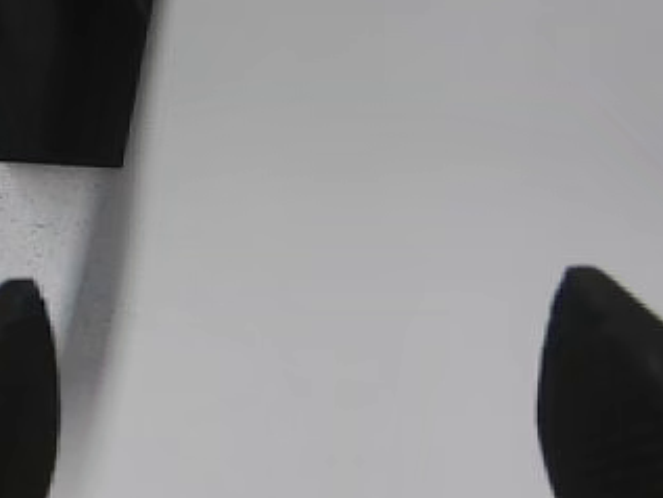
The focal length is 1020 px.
does the camera sit more than 20 cm from the spot at (x=201, y=367)
Return a boolean.
True
From this vantage point, how far off is the spot at (x=210, y=317)?
Close to 37.9 cm.
Tell me if the spot at (x=101, y=80) is beyond 90 cm from the camera. Return a boolean.
False
How far back from the lens is the spot at (x=151, y=245)?
39.1 cm.
